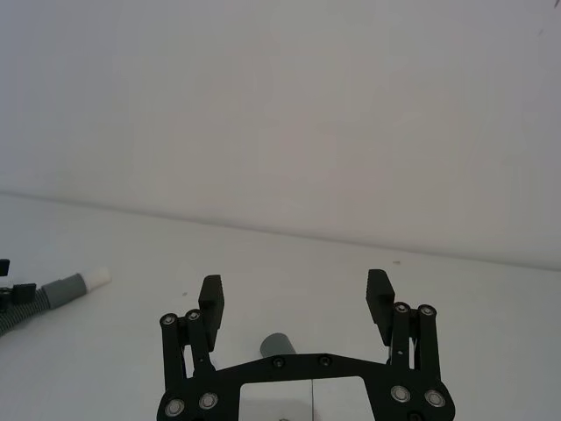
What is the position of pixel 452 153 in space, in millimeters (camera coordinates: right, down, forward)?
(217, -72, 436)

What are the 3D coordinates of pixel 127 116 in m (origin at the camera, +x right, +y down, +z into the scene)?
(-0.223, -0.136, 0.494)

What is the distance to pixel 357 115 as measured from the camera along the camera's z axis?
43.7 centimetres

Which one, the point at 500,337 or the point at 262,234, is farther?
the point at 262,234

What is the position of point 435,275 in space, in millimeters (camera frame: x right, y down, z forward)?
(190, 81, 427)

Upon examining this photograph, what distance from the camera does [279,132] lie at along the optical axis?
466 mm

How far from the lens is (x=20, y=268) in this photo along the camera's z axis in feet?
1.373

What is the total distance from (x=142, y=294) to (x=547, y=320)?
0.445 meters

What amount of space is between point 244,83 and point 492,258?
16.77 inches

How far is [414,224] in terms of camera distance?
1.610 ft

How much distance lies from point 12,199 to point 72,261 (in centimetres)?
22.6

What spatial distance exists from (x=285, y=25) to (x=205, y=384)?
40.4 centimetres

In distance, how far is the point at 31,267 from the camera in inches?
16.55

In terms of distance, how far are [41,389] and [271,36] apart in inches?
16.64

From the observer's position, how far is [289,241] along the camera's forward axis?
472 mm

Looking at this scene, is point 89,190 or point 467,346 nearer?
point 467,346

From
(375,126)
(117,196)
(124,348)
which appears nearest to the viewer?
(124,348)

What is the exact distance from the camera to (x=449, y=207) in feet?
1.539

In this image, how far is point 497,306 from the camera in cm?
38.7

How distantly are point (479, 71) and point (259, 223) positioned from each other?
35.0cm

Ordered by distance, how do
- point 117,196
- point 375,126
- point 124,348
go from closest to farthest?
point 124,348 → point 375,126 → point 117,196

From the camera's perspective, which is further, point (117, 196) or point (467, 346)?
point (117, 196)

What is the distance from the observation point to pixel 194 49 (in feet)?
1.434
